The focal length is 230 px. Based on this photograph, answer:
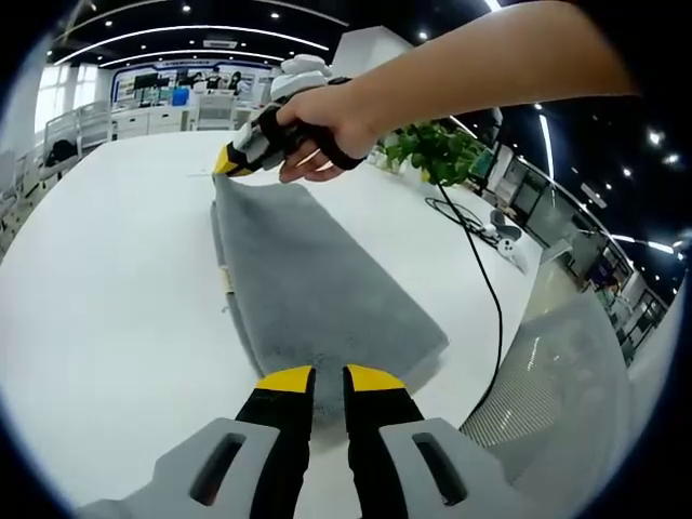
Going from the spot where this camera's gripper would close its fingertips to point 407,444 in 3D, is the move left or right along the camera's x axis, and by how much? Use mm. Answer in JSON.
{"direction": "right", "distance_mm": 22}

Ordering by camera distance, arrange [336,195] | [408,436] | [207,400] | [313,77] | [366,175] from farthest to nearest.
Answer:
[366,175] > [336,195] > [313,77] > [207,400] > [408,436]

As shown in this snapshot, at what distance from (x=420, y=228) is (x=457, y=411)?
0.405m

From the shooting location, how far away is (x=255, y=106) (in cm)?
224.3

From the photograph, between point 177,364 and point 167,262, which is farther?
point 167,262

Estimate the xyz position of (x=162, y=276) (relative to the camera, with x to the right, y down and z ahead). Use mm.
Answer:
(-184, 14, 186)

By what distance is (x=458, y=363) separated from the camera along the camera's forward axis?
0.222m

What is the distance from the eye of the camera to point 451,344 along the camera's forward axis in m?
0.244

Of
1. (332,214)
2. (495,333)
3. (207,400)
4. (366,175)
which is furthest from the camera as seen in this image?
(366,175)

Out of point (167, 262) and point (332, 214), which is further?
point (332, 214)

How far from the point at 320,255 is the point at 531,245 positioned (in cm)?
133.9

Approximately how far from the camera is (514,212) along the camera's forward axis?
495.5 centimetres

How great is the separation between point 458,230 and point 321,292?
20.82 inches

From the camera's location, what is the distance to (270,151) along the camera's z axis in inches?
9.57

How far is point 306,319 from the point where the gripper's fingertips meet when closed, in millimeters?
79

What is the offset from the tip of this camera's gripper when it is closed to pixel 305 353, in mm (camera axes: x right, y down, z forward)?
(-25, 22, 48)

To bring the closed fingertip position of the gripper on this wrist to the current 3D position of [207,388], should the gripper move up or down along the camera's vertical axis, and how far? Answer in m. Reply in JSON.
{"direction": "down", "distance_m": 0.042}

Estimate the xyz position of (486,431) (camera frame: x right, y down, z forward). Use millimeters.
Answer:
(142, 164, 141)

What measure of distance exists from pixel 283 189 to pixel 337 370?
1.060 feet

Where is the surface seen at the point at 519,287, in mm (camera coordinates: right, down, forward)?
(467, 64, 459)

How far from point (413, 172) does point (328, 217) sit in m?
0.619

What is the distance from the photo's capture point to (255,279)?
0.213m

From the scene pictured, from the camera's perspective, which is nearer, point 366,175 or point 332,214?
point 332,214

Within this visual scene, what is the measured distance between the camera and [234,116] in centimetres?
202.7

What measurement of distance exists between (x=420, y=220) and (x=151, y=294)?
1.825 ft

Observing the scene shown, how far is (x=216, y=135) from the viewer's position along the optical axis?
705mm

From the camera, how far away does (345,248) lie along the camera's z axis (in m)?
0.304
